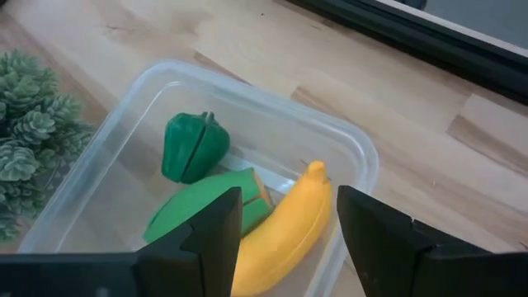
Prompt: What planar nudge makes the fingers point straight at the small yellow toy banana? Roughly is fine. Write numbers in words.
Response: zero centimetres to the left, six centimetres down

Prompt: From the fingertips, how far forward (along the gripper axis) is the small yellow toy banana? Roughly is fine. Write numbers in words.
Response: three centimetres

